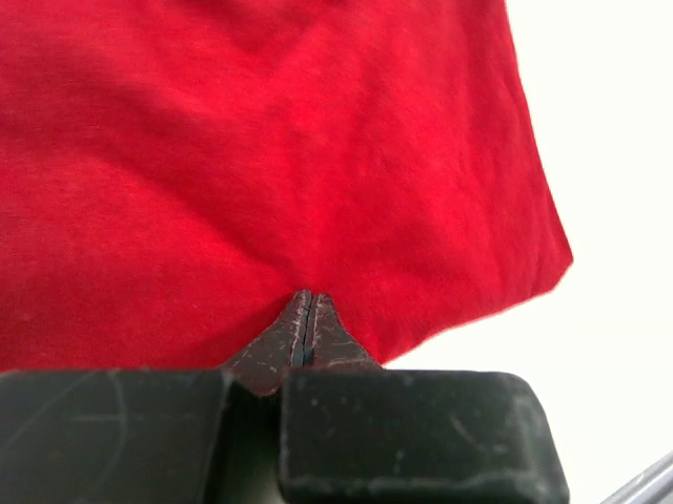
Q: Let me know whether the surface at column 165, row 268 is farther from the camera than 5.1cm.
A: Yes.
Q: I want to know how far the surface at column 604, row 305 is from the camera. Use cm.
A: 24.9cm or so.
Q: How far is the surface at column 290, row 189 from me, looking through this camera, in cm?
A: 14.1cm or so.
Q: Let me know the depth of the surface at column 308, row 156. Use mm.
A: 145mm.
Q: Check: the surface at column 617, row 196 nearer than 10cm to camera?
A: No.
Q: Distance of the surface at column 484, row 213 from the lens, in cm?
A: Roughly 18.2cm from the viewpoint.
